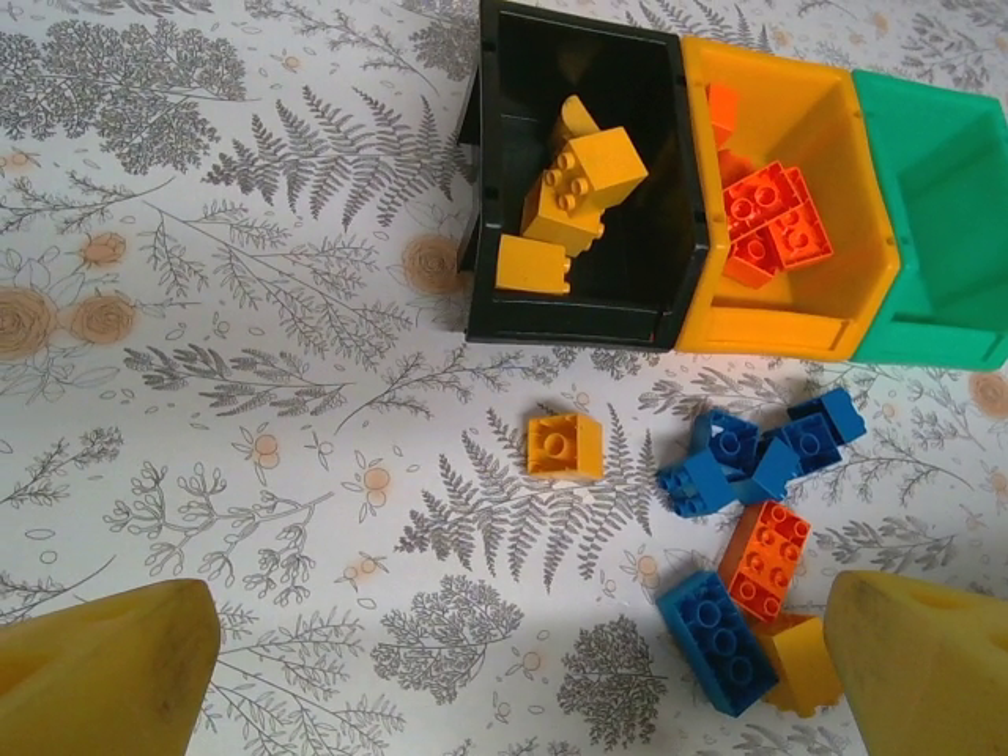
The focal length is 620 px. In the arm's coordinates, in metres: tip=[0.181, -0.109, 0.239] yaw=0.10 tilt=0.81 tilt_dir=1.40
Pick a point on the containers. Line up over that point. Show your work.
Containers: pixel (788, 323)
Where the gripper would land: (395, 591)
Gap right in the image ≈ 0.217 m
Gap up in the image ≈ 0.145 m
Image right, in the arm's axes = (cos(yaw), sin(yaw)) = (cos(0.10), sin(0.10)) = (0.995, 0.100)
Image up, in the arm's axes = (-sin(yaw), cos(yaw)) = (-0.100, 0.995)
Move = gap right · image right + gap up · image up = 0.217 · (0.995, 0.100) + 0.145 · (-0.100, 0.995) = (0.201, 0.166) m
Target = tip + move = (0.181, -0.109) + (0.201, 0.166) = (0.382, 0.057) m
Distance to move = √(0.201² + 0.166²) = 0.261 m
Already lined up (within 0.02 m)? 0.261 ≥ 0.02, so no
